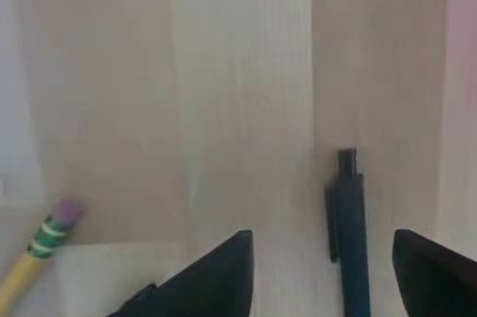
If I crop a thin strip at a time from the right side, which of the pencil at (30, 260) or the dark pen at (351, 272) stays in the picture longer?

the pencil

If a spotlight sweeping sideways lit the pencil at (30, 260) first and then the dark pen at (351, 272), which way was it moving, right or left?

right

